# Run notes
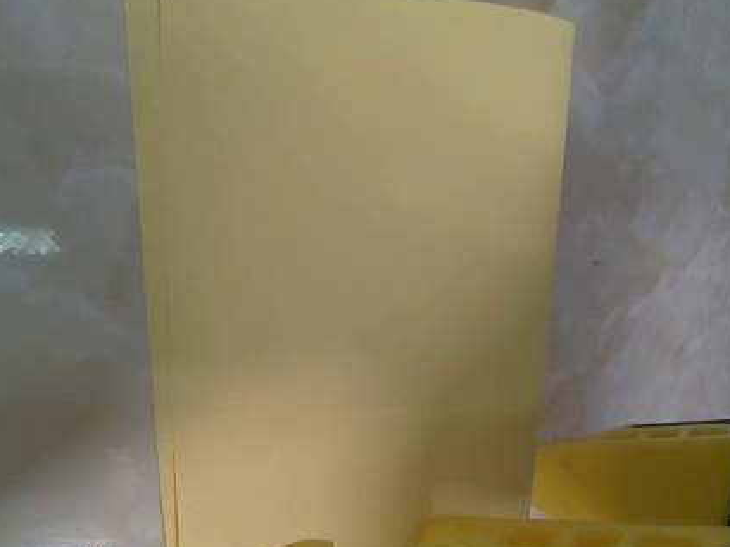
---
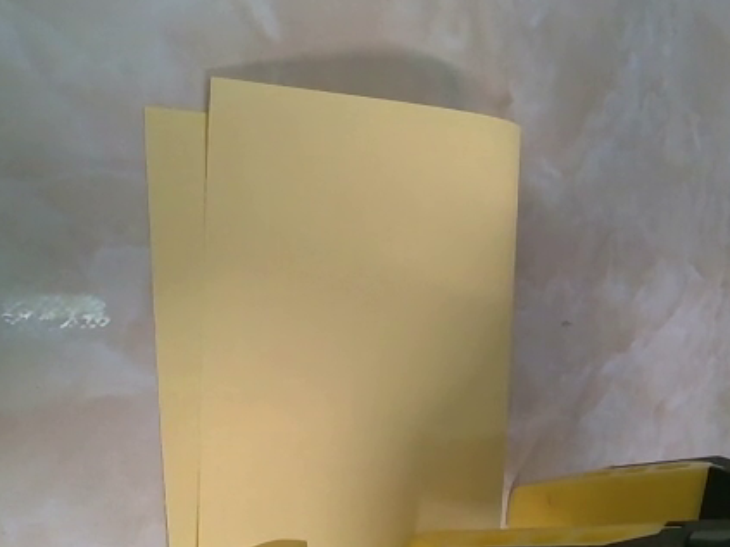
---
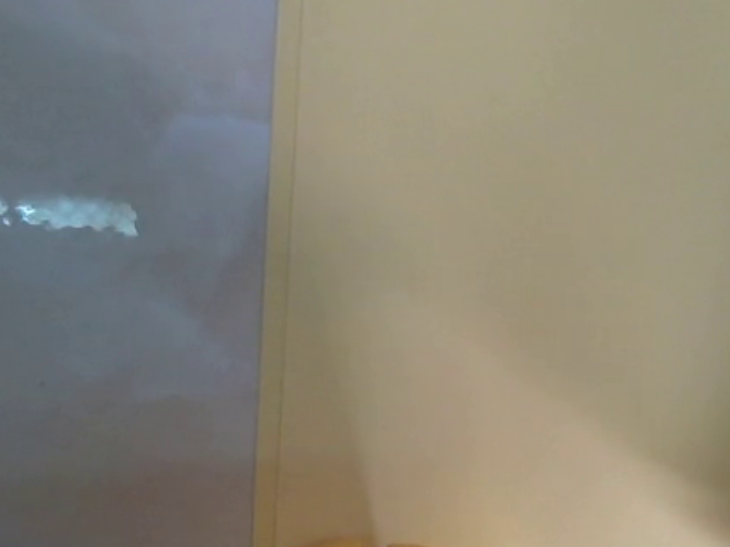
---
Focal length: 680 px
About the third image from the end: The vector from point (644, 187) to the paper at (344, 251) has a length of 150 millimetres.
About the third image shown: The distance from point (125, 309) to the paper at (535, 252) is 65 millimetres.
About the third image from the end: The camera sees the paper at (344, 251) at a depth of 123 millimetres.
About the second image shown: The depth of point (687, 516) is 178 millimetres.
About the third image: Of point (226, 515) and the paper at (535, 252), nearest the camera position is point (226, 515).
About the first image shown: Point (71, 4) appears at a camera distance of 94 millimetres.
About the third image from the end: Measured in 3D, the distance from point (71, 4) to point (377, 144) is 53 millimetres.
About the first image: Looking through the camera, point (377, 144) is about 124 millimetres away.
